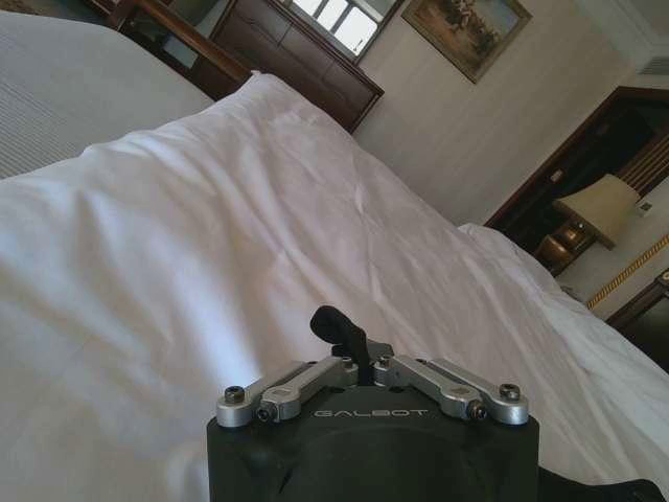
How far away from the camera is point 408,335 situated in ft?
1.316

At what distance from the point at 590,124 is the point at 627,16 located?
2.611 ft

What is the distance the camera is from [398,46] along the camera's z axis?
3151 mm

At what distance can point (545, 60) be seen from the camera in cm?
321.8

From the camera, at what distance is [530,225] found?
11.946ft

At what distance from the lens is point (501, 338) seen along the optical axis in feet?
2.297

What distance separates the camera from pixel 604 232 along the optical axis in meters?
2.302

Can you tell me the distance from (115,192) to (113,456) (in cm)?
17.9

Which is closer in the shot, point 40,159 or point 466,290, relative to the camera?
point 40,159

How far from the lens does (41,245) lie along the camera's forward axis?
214 mm

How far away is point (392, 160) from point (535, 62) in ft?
4.388

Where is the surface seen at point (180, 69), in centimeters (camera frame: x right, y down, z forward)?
(-117.5, -140.6, 306.5)

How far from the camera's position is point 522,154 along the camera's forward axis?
3529mm

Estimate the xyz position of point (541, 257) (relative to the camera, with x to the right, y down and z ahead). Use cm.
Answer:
(128.3, 0.5, 257.1)

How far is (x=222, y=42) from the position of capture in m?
2.696

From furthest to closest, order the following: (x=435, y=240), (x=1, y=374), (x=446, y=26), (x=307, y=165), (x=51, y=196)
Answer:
(x=446, y=26) → (x=435, y=240) → (x=307, y=165) → (x=51, y=196) → (x=1, y=374)

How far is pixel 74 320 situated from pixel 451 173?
364.3 cm

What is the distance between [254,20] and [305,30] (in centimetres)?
33.4

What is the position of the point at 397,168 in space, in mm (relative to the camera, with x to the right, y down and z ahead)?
(522, -758, 3547)

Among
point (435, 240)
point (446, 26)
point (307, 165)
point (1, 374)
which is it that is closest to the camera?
point (1, 374)

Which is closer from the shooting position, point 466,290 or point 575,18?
point 466,290

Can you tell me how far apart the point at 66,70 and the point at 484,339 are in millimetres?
924
